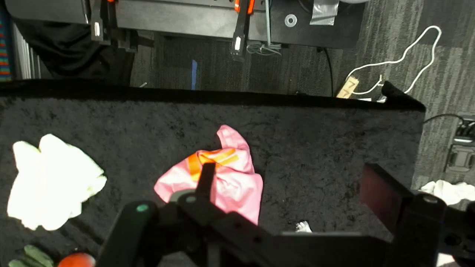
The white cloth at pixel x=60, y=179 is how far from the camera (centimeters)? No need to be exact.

54 centimeters

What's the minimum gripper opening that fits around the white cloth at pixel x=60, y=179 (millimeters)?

179 millimeters

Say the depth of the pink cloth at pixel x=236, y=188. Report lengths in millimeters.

494 millimeters

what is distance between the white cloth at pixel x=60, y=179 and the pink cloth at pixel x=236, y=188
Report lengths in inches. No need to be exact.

14 inches

